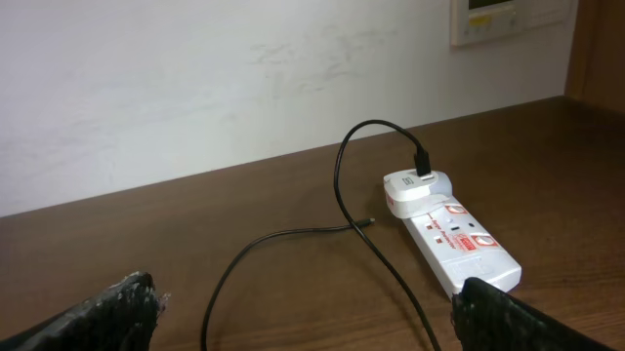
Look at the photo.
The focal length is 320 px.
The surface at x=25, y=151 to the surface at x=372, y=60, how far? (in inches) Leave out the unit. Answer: 25.9
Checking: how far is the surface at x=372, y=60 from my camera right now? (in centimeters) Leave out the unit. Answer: 57.8
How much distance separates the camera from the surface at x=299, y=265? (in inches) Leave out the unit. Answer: 14.1
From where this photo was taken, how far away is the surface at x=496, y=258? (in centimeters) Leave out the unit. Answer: 28.3
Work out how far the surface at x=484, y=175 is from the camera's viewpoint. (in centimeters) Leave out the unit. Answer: 44.7
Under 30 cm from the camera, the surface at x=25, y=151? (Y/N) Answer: N
